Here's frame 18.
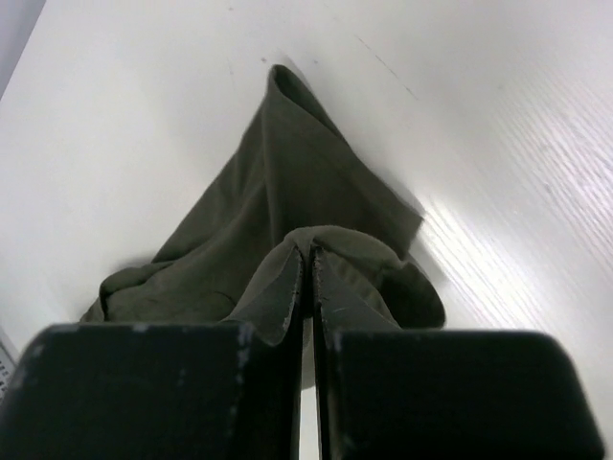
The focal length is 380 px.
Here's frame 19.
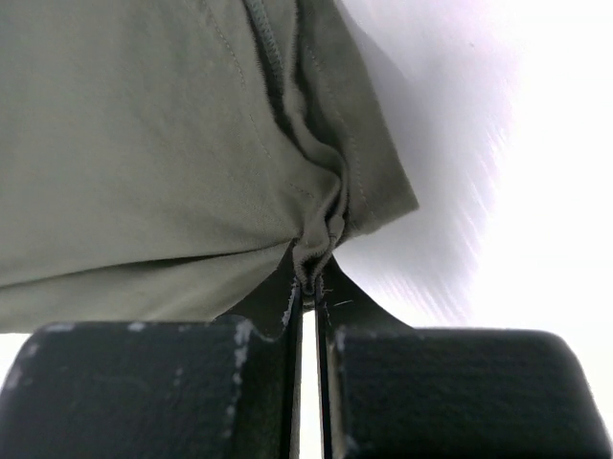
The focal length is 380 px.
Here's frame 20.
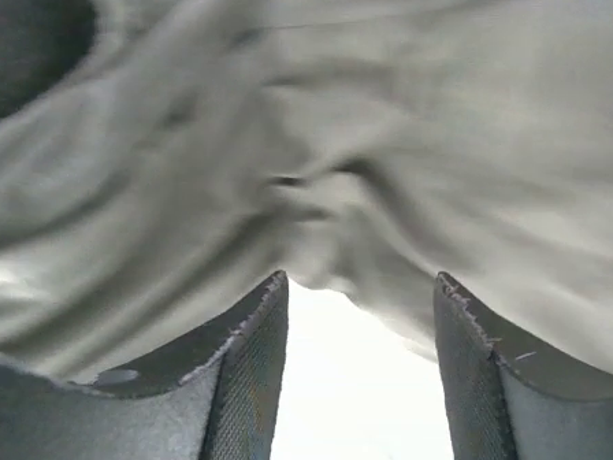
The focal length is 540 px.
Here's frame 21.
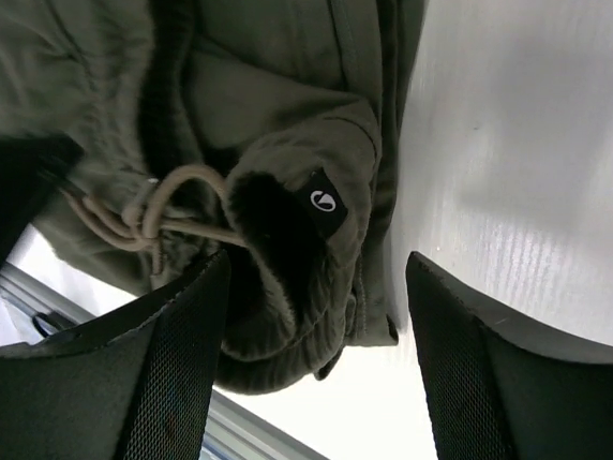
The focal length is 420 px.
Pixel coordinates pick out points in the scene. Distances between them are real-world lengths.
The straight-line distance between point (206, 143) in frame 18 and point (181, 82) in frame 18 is 3 in.
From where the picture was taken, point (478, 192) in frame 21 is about 7 in away.
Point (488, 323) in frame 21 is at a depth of 3 in.
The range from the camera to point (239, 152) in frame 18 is 14 in.
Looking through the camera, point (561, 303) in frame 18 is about 12 in away.
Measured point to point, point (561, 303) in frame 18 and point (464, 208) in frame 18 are 5 in apart.
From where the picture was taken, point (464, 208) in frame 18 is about 12 in away.
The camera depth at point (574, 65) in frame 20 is 7 in.
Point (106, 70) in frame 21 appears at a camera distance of 7 in.
